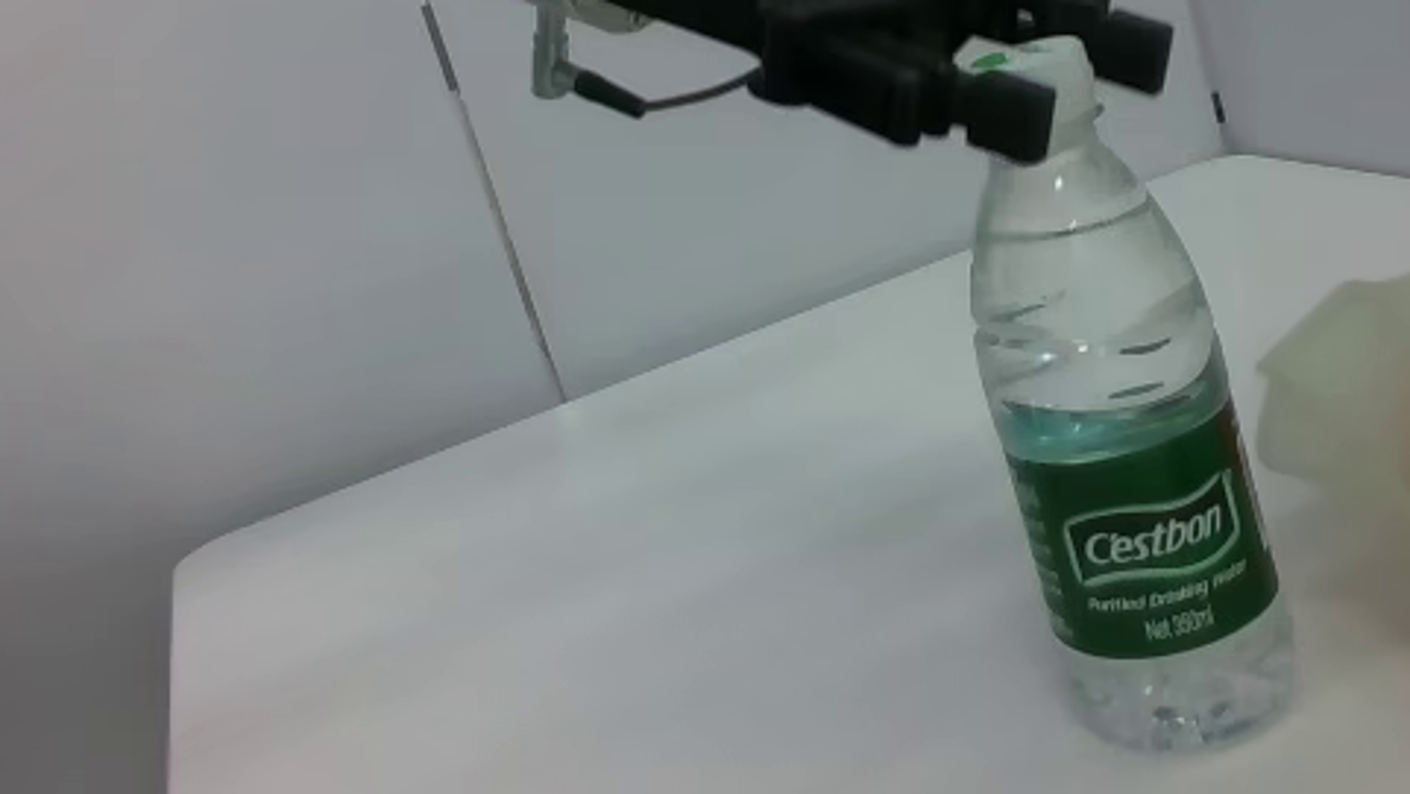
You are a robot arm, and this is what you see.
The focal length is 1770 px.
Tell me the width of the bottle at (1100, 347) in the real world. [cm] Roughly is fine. It's about 6 cm across.
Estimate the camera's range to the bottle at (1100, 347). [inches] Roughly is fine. Its depth is about 17 in.
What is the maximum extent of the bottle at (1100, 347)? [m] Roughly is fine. close to 0.18 m
